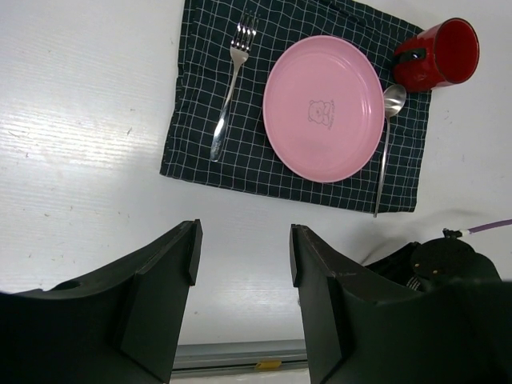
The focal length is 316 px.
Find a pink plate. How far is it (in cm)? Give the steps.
Location: (322, 108)
Opposite edges: (323, 36), (323, 181)
Size in pixels = 181 - 36 = 145 px
True size ≈ 19.9 cm
Depth = focal length × true size / size in pixels = 316 × 19.9 / 145 = 43.4 cm
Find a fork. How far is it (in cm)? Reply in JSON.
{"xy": [232, 88], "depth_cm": 40.2}
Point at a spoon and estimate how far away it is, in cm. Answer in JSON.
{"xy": [388, 136], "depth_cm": 49.6}
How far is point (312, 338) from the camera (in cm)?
10.2
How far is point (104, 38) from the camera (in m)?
0.354
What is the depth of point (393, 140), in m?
0.499
